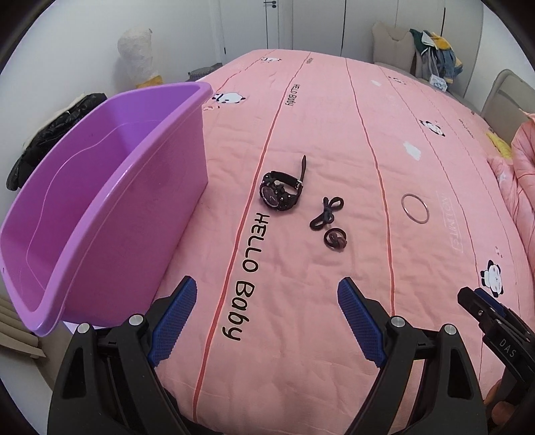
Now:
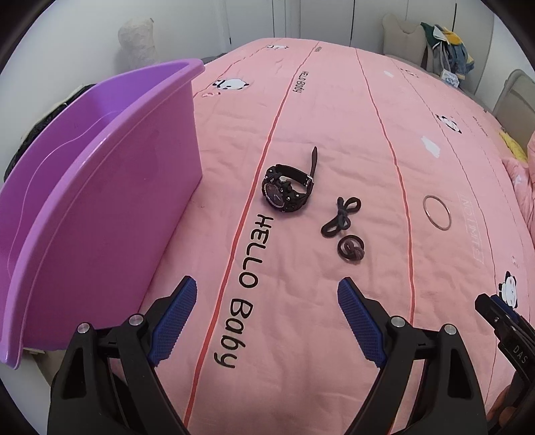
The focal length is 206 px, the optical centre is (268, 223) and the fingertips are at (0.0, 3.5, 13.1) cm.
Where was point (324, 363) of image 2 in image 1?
[316, 334]
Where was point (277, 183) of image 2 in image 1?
[272, 186]
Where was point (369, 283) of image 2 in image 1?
[352, 267]
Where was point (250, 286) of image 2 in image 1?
[252, 270]
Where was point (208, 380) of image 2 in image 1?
[218, 352]
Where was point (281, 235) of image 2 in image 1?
[276, 229]
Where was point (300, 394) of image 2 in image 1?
[297, 362]
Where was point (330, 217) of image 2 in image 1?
[317, 214]
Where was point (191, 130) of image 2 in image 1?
[200, 145]
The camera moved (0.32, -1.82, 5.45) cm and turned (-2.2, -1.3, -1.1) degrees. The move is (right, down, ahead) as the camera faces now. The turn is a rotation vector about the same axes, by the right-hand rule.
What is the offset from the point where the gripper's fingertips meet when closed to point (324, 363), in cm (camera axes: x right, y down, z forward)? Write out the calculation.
In image 1: (316, 334)
Lens distortion: too large to triangulate
Estimated depth ≈ 18.2 cm
Right of the camera ≈ 6.1 cm
Down from the camera ≈ 15.3 cm
From the fingertips = (right, down, depth) - fingertips = (6.1, 15.3, 18.2) - (0.0, 3.5, 13.1) = (6.1, 11.8, 5.1) cm
Between the fingers? no
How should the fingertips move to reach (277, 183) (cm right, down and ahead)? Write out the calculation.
In image 1: (272, 186)
Lens distortion: small
Without the rotation = (272, 186) rotated by (2.2, 1.3, 1.1) degrees = (278, 178)
Parallax in y = 178 - 183 = -5 px, too small to triangulate
Estimated depth ≈ 25.6 cm
Right of the camera ≈ 1.2 cm
Down from the camera ≈ -5.1 cm
From the fingertips = (right, down, depth) - fingertips = (1.2, -5.1, 25.6) - (0.0, 3.5, 13.1) = (1.2, -8.6, 12.5) cm
Between the fingers? no
